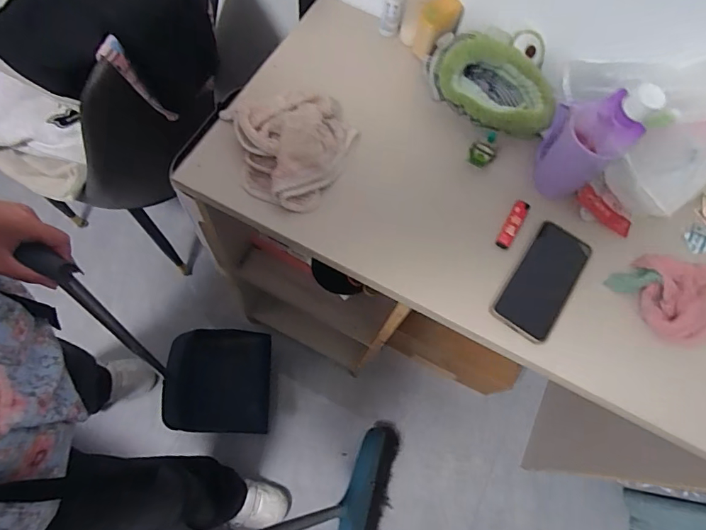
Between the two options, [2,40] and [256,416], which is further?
[256,416]

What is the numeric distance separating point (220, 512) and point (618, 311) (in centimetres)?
92.3

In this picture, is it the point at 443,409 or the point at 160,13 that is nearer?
the point at 160,13

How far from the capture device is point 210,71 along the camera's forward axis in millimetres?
702

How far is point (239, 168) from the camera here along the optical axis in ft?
1.936

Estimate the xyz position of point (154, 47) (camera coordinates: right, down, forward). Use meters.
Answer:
(-0.308, -0.336, 0.685)

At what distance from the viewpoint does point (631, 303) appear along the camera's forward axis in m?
0.569

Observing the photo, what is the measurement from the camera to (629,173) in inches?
22.24

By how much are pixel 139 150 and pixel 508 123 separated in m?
0.622

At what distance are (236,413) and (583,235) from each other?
803 mm

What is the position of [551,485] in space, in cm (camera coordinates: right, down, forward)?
(52.5, 58.5, 117.2)

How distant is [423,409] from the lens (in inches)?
47.45

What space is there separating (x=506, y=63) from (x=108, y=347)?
44.06 inches

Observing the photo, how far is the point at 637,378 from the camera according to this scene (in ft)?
1.759

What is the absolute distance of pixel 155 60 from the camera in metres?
0.699

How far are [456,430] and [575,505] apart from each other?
0.351 metres

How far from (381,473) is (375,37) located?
97.3 cm

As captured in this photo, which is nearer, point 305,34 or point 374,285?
point 374,285

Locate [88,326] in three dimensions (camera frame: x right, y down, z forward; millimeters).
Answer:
(-683, 159, 1145)

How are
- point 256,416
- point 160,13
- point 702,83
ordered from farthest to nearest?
point 256,416 > point 160,13 > point 702,83

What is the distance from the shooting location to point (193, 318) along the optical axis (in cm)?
135.6

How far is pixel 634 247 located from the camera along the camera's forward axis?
61.0 cm

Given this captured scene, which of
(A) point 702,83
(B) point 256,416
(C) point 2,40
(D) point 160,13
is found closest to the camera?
(A) point 702,83
